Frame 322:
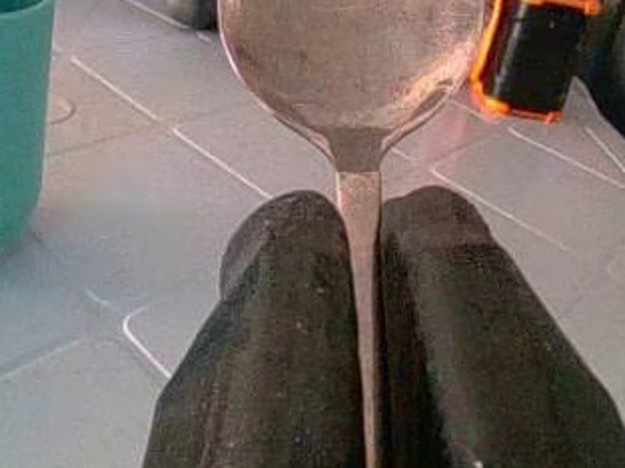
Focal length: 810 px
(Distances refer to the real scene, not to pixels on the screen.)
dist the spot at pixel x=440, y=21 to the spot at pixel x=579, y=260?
roughly 11.2 inches
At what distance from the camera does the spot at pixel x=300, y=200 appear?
Roughly 3.6 inches from the viewpoint.
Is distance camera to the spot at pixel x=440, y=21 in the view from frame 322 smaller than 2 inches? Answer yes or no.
No
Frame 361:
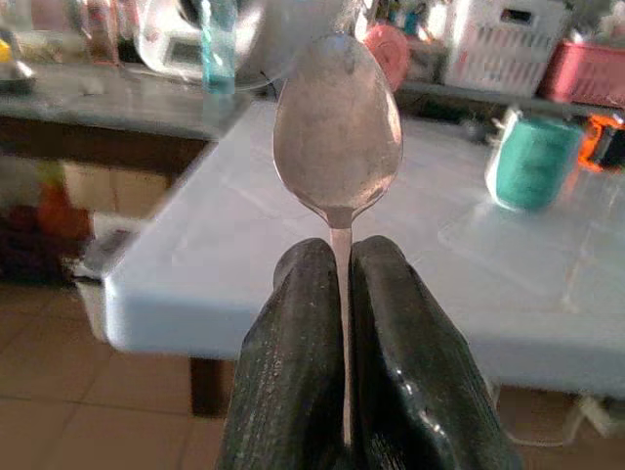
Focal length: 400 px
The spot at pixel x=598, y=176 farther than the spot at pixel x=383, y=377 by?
Something like 23.6 inches.
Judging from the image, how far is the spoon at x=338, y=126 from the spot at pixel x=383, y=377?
My estimate is 3.3 inches.
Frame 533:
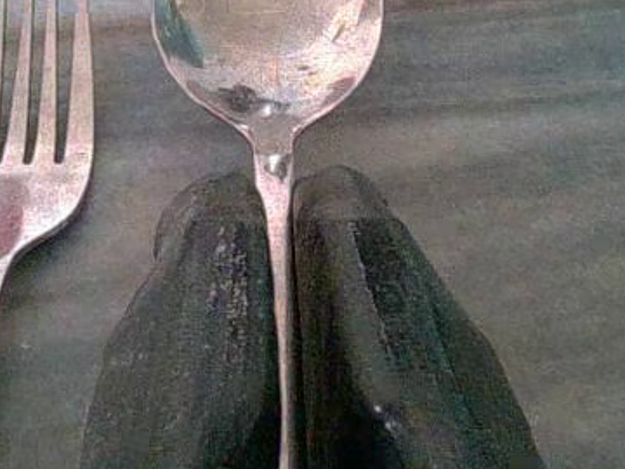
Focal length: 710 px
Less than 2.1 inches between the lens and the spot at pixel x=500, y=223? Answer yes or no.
No
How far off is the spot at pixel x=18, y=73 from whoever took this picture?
About 5.3 inches.
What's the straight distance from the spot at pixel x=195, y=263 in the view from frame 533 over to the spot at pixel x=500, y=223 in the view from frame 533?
I get 2.6 inches.
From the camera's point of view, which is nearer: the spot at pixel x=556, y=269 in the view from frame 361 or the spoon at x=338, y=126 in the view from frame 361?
The nearer one is the spoon at x=338, y=126 in the view from frame 361.
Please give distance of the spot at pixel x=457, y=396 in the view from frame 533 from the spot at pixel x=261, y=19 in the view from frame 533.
Straight line: 3.1 inches.
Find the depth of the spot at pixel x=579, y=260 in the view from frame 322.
15.0 inches.
